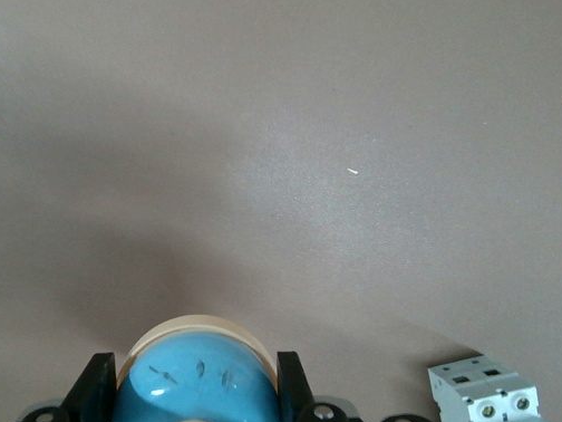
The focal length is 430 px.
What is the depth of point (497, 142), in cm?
24.5
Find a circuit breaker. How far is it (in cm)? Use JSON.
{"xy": [498, 420], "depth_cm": 21.6}
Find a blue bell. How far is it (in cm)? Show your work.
Pixel: (195, 410)
Edges: (117, 397), (277, 397)
Apparent size = 277 - 117 = 160 px
True size ≈ 5.3 cm
Depth = focal length * true size / apparent size = 430 * 5.3 / 160 = 14.2 cm
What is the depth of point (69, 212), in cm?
24.6
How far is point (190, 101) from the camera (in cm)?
24.1
